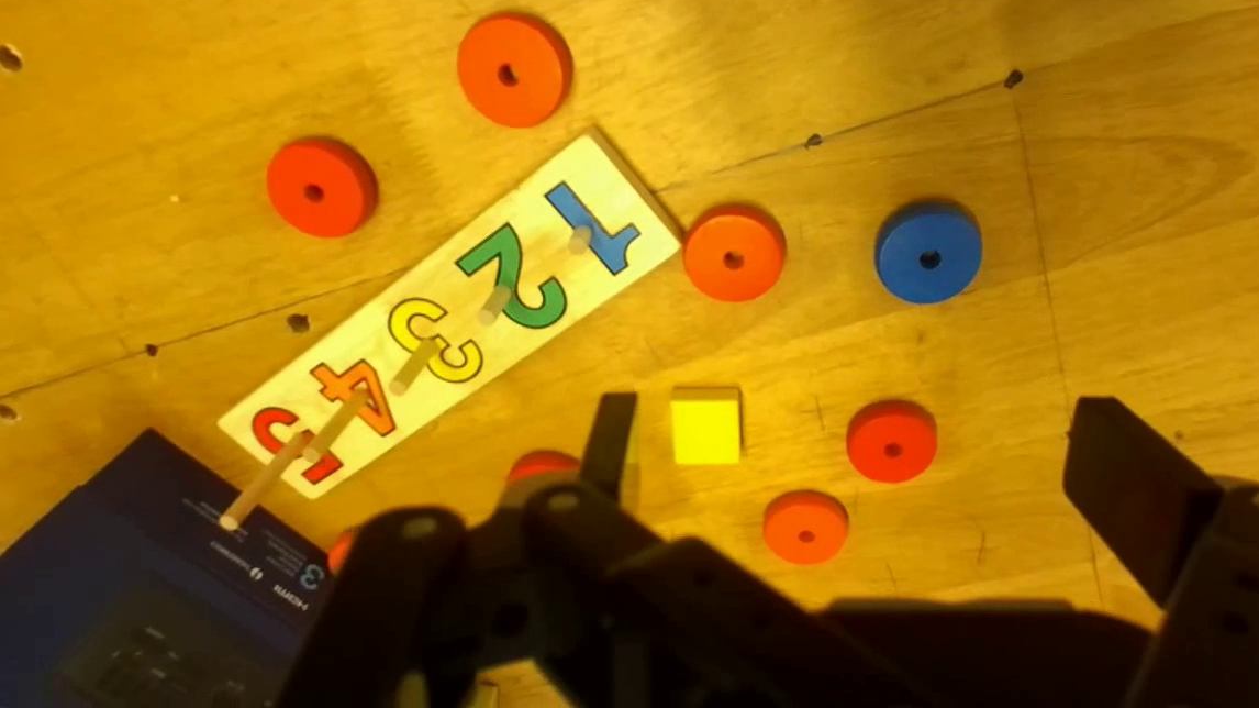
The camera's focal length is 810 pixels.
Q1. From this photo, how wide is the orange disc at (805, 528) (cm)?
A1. 3.8 centimetres

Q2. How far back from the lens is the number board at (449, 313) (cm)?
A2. 31.3 centimetres

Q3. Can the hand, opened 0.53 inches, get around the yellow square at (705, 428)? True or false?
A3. False

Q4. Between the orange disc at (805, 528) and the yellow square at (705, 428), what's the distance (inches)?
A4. 2.7 inches

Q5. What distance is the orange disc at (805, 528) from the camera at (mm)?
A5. 357 millimetres

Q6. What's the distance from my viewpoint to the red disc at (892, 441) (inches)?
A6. 13.0 inches

